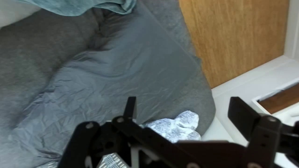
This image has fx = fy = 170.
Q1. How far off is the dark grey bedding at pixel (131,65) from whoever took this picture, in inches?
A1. Around 22 inches.

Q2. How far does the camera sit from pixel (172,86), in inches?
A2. Estimated at 26 inches.

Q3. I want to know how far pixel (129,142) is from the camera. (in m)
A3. Depth: 0.10 meters.

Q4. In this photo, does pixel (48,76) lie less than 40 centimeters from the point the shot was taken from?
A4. no

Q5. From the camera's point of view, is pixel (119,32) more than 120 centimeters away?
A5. no

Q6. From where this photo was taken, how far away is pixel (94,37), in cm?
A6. Roughly 57 centimeters.

